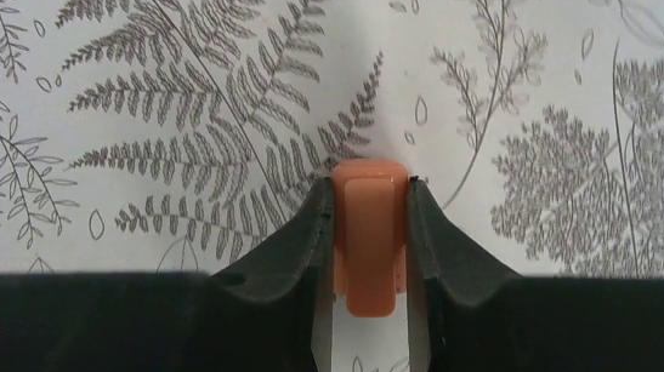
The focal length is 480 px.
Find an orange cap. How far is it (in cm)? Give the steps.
Pixel: (372, 184)
Edge pixels: (369, 159), (369, 316)
Span in pixels = 316 - 159 = 157 px
Real span ≈ 4.7 cm
Depth = focal length × real span / span in pixels = 480 × 4.7 / 157 = 14.4 cm
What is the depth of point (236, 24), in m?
0.147
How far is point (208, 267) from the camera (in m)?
0.153
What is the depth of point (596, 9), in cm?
15.5
